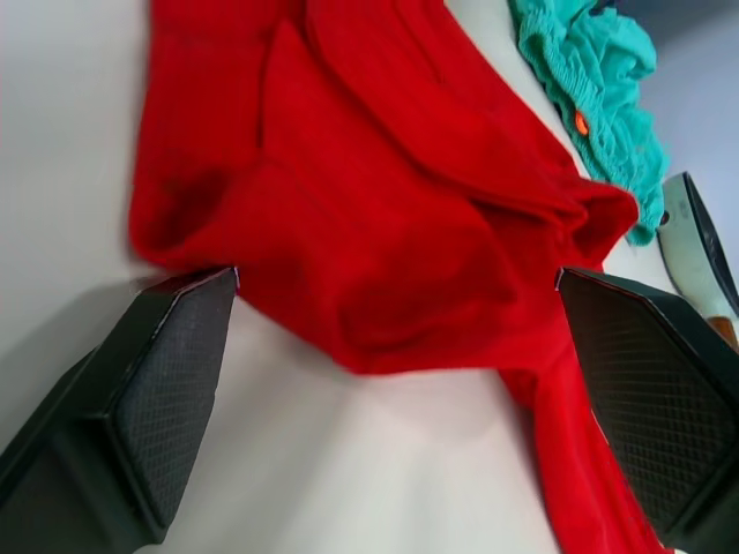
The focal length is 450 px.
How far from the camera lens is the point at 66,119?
87 millimetres

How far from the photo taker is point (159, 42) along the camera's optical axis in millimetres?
107

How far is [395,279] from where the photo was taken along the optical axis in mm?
130

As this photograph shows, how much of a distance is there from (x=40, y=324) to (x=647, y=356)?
0.10 metres

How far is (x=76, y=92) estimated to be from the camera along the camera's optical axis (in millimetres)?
90

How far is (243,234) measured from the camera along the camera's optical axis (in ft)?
0.31

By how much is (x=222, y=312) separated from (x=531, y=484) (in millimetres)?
138

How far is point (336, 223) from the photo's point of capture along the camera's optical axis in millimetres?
120

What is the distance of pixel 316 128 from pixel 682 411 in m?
0.11

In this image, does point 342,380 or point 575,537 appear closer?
point 342,380

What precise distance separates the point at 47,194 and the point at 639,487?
0.366 ft

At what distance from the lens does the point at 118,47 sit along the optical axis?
0.10 m

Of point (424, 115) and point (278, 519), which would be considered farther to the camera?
point (424, 115)

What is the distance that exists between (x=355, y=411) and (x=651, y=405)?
0.223ft

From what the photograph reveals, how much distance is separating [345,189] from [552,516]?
0.463 feet

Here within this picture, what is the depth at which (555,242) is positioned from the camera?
0.18 metres

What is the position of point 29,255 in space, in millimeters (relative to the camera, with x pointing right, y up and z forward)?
(-57, 3, 74)

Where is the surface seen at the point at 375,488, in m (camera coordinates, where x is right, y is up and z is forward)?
(0.001, -0.053, 0.112)

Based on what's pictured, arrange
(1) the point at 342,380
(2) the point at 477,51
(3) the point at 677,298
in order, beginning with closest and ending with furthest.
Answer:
(3) the point at 677,298 < (1) the point at 342,380 < (2) the point at 477,51

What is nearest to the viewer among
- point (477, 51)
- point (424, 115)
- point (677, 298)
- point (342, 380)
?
point (677, 298)

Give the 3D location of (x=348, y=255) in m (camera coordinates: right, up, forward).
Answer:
(-0.006, 0.005, 0.120)

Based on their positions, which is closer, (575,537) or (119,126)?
(119,126)

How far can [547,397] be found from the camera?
159 mm
